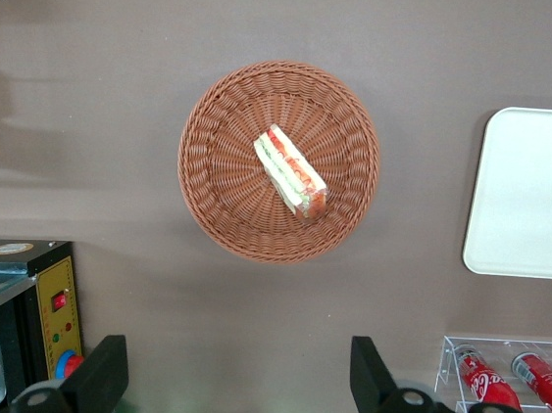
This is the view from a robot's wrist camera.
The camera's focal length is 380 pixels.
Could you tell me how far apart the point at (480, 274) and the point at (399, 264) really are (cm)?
13.5cm.
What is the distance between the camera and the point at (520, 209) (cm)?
61.2cm.
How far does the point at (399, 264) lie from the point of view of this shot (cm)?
63.6cm.
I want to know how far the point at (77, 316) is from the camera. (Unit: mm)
667mm.
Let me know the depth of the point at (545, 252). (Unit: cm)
62.3cm.
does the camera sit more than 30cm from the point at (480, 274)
Yes.
